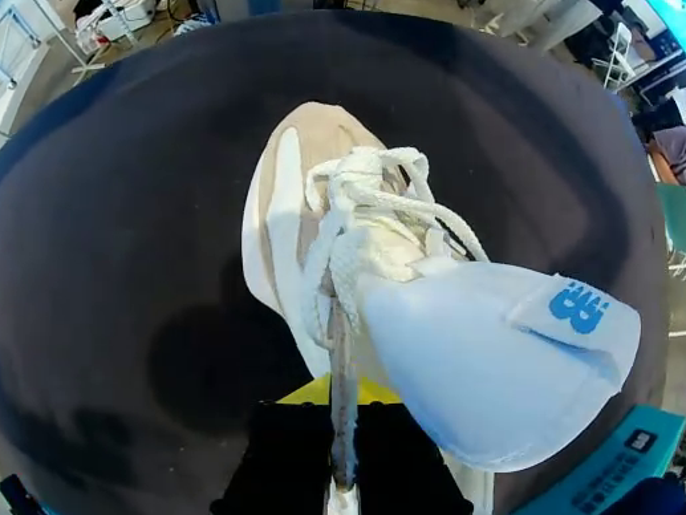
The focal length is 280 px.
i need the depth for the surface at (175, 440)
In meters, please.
0.168 meters
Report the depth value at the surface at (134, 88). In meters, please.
0.195 meters
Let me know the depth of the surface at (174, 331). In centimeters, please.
18.1 centimeters
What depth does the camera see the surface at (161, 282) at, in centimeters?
18.3 centimeters
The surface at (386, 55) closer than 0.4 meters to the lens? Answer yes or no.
yes
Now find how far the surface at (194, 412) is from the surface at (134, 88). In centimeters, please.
32.2 centimeters
